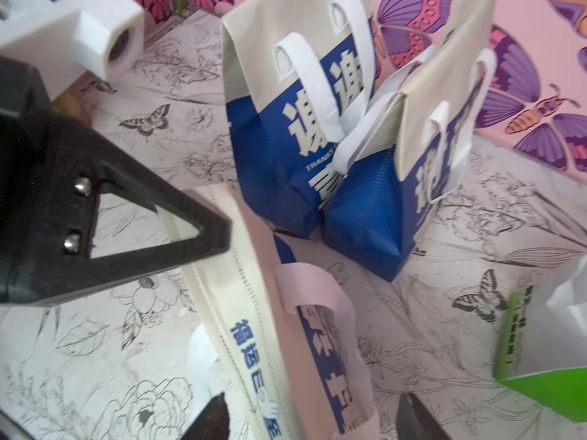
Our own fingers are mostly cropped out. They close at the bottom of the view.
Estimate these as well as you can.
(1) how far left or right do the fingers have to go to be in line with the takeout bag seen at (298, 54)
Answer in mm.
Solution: 16 millimeters left
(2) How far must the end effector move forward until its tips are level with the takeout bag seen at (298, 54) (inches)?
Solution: 10.1 inches
